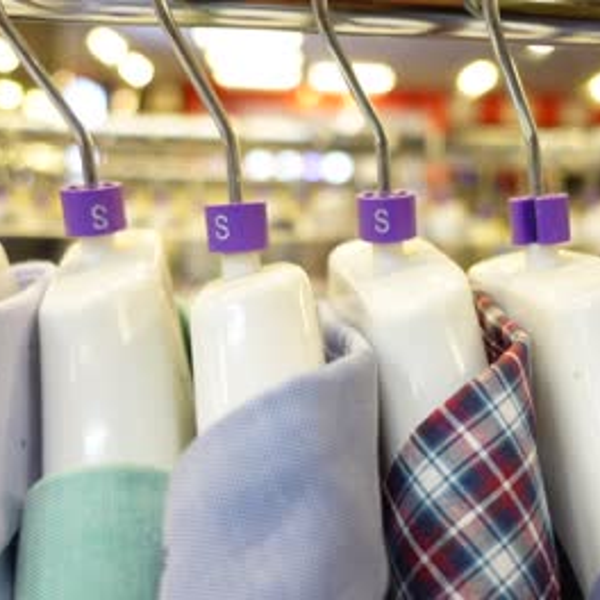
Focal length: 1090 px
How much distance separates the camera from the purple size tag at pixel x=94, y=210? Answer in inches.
roughly 11.6 inches
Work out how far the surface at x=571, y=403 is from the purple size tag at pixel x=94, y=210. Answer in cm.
roughly 13.7 centimetres
